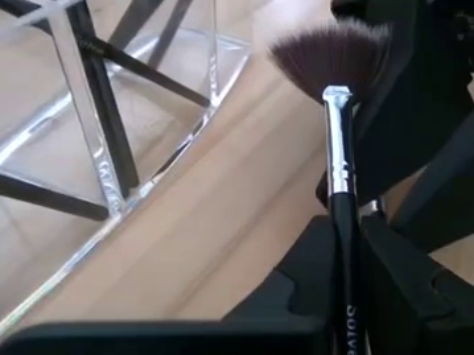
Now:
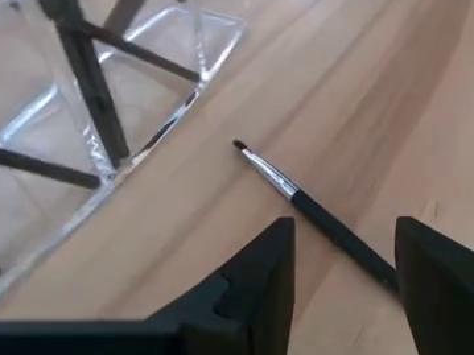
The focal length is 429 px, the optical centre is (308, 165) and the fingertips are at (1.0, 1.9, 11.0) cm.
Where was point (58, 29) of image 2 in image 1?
[79, 47]
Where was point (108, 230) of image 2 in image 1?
[115, 270]
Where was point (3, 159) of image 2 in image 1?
[4, 188]
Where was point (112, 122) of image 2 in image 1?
[122, 146]
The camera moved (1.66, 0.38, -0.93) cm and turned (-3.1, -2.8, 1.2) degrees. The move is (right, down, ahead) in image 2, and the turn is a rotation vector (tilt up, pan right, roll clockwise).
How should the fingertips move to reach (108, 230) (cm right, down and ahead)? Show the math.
Match in image 1: (115, 270)
Lens distortion: small
With the camera's turn undone = (115, 270) rotated by (3.1, 2.8, -1.2) degrees = (144, 248)
Shift in x = 144 - 108 = 36 px
Pixels from centre = 144 - 308 = -164 px
Depth = (focal length · move right - pixels from centre · move ahead) / shift = (429 · 1.66 - (-164) · (-0.93)) / 36 = (712.14 - 152.52) / 36 = 559.62 / 36 = 15.5 cm
Right of the camera = (x - centre x) · depth / focal length = (108 - 308) · 15.5 / 429 = -7.2 cm
Down from the camera = (y - centre y) · depth / focal length = (230 - 165) · 15.5 / 429 = 2.3 cm
Offset = (right, down, depth) - fingertips = (-7.2, 2.3, 15.5) - (1.0, 1.9, 11.0) = (-8.2, 0.4, 4.5) cm
If I closed now, would that point be between the fingertips? no
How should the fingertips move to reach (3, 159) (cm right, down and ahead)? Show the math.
Match in image 1: (4, 188)
Lens distortion: small
With the camera's turn undone = (4, 188) rotated by (3.1, 2.8, -1.2) degrees = (35, 170)
Shift in x = 35 - 3 = 32 px
Pixels from centre = 35 - 308 = -273 px
Depth = (focal length · move right - pixels from centre · move ahead) / shift = (429 · 1.66 - (-273) · (-0.93)) / 32 = (712.14 - 253.89) / 32 = 458.25 / 32 = 14.3 cm
Right of the camera = (x - centre x) · depth / focal length = (3 - 308) · 14.3 / 429 = -10.2 cm
Down from the camera = (y - centre y) · depth / focal length = (159 - 165) · 14.3 / 429 = -0.2 cm
Offset = (right, down, depth) - fingertips = (-10.2, -0.2, 14.3) - (1.0, 1.9, 11.0) = (-11.2, -2.1, 3.3) cm
If I closed now, would that point be between the fingertips? no
